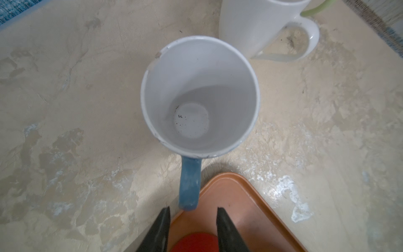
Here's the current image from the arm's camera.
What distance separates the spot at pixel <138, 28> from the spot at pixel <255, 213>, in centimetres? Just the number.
29.7

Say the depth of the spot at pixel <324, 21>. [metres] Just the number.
0.247

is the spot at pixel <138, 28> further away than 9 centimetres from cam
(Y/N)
Y

